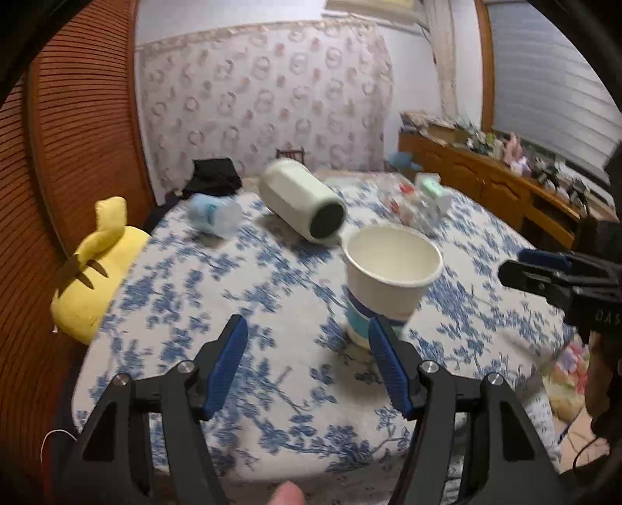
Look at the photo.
the spot at pixel (485, 255) depth value: 28.3cm
the spot at pixel (380, 130) depth value: 196.7cm
the spot at pixel (470, 329) depth value: 18.7cm
the spot at pixel (283, 357) depth value: 18.0cm
the spot at pixel (397, 72) depth value: 163.9cm
